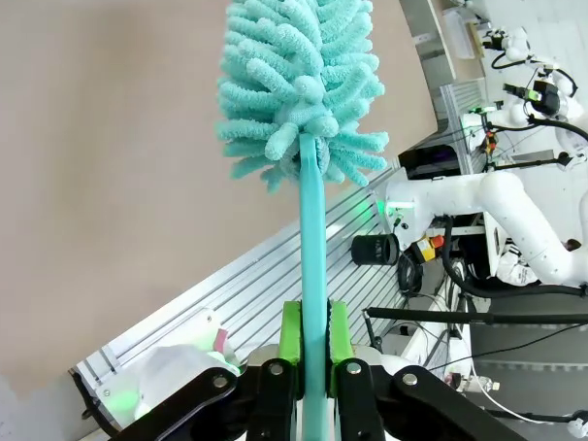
is the teal duster at (300,74) closer than 20 centimetres to the camera
Format: JSON
Answer:
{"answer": true}
Which of the point at (204,14) and the point at (313,398) is the camera farther from? Format: JSON
Answer:
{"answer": "point at (204,14)"}
I need to know: is the point at (331,118) nearer the camera than the point at (248,259) is? Format: JSON
Answer:
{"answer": true}
Find the depth of the point at (281,416). In cm, please. Format: JSON
Answer:
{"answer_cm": 8.0}
closer one? the point at (584,175) / the point at (385,10)
Format: JSON
Answer:
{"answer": "point at (385,10)"}
